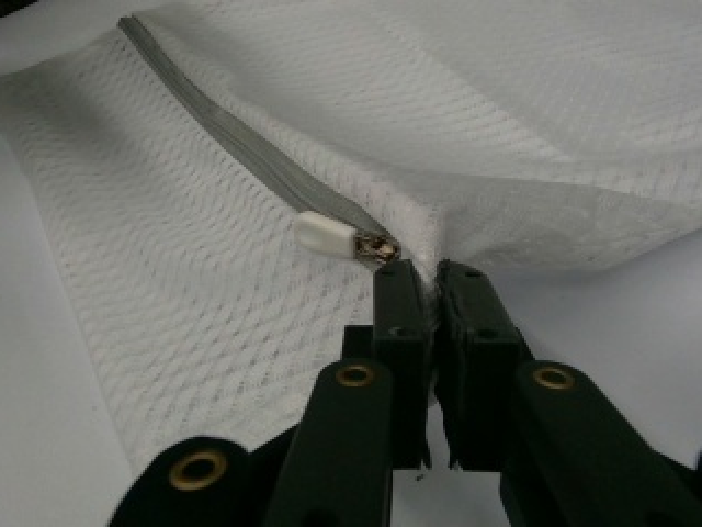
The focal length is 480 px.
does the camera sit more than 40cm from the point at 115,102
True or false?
false
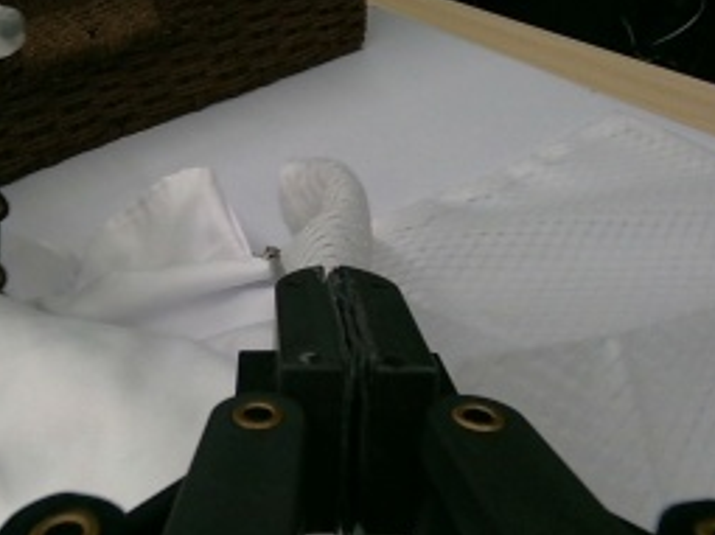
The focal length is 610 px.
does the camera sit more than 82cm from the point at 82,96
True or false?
false
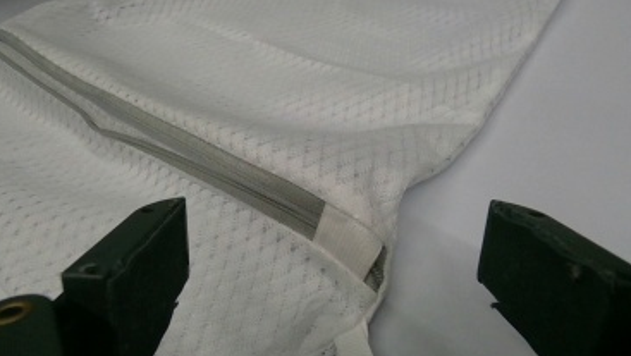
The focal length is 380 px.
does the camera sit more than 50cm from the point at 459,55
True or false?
false
